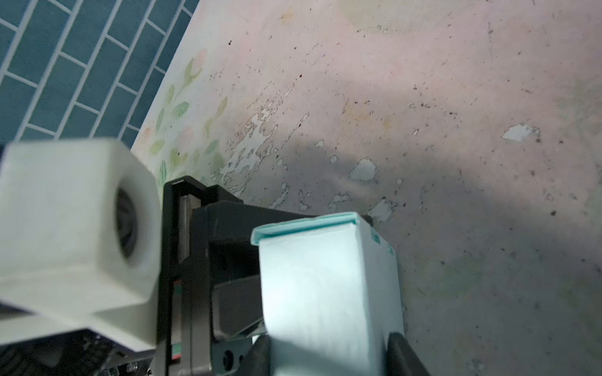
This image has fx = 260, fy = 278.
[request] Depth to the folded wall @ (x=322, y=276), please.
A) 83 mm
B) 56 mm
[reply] A
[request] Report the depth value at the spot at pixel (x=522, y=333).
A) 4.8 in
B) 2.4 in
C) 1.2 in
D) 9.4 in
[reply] A
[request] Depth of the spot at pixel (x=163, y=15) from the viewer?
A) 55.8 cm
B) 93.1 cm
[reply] A
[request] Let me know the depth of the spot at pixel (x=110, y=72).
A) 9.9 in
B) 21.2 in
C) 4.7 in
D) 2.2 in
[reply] B
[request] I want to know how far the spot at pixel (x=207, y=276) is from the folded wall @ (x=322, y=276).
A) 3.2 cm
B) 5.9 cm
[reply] B
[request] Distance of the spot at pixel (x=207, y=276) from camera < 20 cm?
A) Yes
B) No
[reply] A
